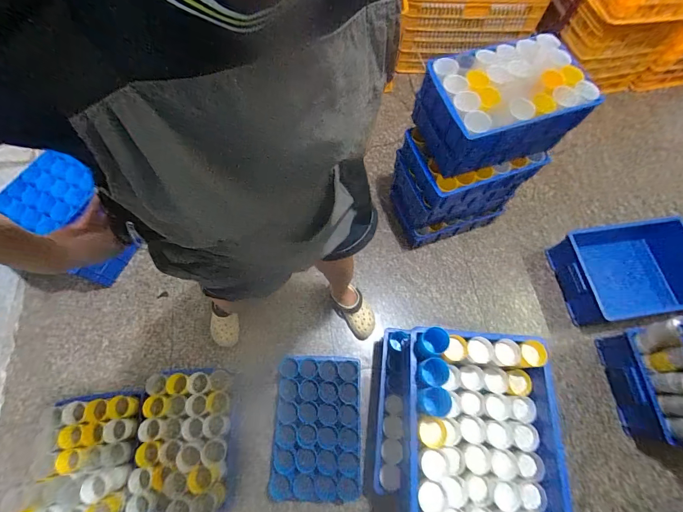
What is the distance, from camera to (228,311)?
1215mm

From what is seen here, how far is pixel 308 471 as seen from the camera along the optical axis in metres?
0.96

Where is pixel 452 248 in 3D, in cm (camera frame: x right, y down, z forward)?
(45.0, -3.2, 133.6)

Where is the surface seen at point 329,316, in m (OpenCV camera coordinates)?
(-0.046, 0.233, 1.262)

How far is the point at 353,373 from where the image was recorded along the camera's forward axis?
1.07m

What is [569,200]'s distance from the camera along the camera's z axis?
1.40 meters

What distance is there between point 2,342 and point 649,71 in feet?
9.22

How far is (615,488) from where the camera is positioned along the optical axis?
107.0 cm

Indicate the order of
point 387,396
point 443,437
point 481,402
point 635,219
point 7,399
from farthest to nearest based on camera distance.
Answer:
point 635,219 → point 7,399 → point 387,396 → point 481,402 → point 443,437

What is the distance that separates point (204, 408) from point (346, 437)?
0.44 m

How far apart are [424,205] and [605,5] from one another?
101.5 cm

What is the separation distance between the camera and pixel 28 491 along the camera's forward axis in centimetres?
85.4

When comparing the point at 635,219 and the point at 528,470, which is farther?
the point at 635,219

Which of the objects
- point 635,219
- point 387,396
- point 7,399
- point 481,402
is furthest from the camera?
point 635,219

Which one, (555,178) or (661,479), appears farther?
(555,178)

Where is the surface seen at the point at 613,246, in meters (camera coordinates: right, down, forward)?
(1.100, -0.040, 1.331)

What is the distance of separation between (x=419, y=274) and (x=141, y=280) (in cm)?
109.5

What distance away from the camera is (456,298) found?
50.37 inches

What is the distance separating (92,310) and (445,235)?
1396mm

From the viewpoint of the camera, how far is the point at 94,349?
1.18 metres

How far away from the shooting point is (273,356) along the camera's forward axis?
1.18 metres

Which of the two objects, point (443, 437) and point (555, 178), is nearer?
point (443, 437)

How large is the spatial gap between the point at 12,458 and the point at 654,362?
2038 millimetres
